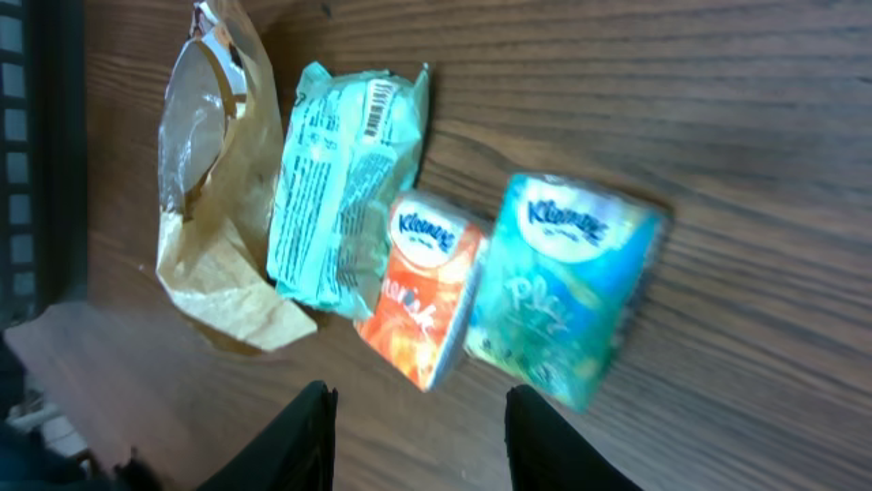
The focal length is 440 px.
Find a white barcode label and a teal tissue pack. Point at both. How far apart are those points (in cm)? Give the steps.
White barcode label: at (379, 90), depth ≈ 19.9 cm
Teal tissue pack: at (577, 232), depth ≈ 14.9 cm
Offset in the image plane ≈ 9.7 cm
Depth offset = 19.9 − 14.9 = 5.0 cm
Total distance = √(offset in the image plane² + depth offset²) = √(9.7² + 5.0²) = 10.9 cm
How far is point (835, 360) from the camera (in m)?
0.135
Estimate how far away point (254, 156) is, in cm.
24.1
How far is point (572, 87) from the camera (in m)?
0.171
